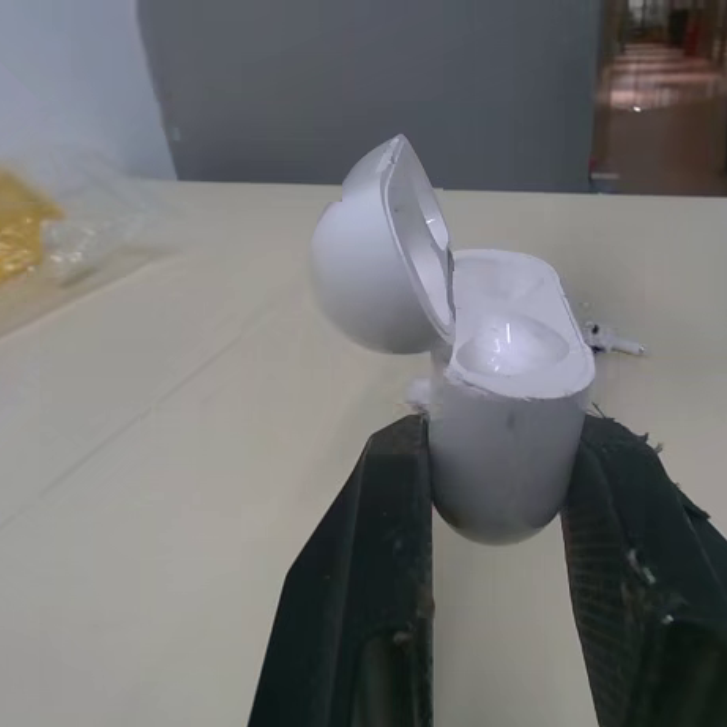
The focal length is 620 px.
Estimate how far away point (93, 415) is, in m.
0.30
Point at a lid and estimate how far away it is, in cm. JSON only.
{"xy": [382, 264], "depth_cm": 7.2}
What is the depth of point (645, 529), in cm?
6.6
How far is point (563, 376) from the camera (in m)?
0.07
